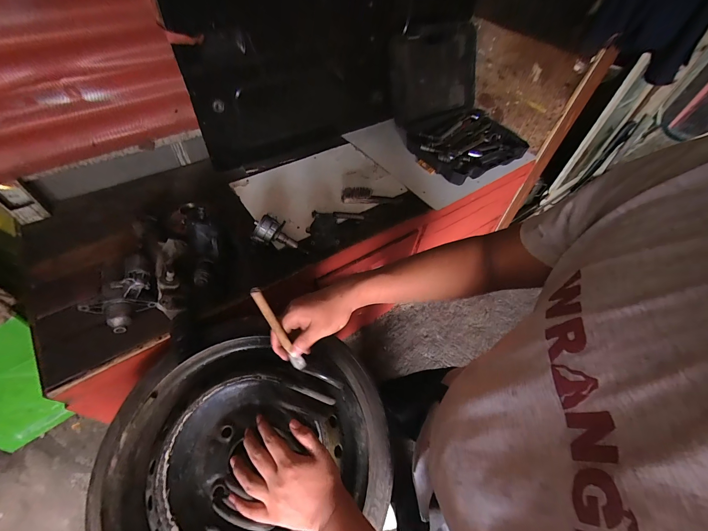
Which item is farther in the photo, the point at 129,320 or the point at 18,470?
the point at 18,470

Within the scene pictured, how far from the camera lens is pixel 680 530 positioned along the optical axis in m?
0.14

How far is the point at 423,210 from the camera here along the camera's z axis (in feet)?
3.42

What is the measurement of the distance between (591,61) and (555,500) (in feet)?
4.28

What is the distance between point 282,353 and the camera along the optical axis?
0.41 meters

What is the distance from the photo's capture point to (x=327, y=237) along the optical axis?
909 millimetres

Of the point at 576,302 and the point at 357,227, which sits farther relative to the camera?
the point at 357,227

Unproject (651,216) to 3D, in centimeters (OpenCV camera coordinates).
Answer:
(21.4, -3.5, 21.5)

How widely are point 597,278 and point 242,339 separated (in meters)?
0.52

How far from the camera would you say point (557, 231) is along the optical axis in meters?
0.29

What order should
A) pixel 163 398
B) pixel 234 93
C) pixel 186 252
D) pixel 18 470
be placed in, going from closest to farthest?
pixel 163 398, pixel 186 252, pixel 234 93, pixel 18 470

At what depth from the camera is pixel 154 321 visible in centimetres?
74.7

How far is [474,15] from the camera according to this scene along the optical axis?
3.733 feet

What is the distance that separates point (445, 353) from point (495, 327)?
28.7cm

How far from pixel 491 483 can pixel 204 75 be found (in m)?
1.05

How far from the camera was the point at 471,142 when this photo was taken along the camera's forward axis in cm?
119.1

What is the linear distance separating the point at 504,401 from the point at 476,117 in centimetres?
131.7

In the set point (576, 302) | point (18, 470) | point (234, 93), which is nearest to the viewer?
point (576, 302)

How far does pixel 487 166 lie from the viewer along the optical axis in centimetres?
109.3

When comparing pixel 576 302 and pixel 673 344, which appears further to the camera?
pixel 576 302

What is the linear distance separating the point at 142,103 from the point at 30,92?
22.4 cm

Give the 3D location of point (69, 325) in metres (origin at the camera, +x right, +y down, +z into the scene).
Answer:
(-0.680, 0.143, 0.713)

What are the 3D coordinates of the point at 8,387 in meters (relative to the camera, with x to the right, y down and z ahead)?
(-1.038, 0.367, 0.895)
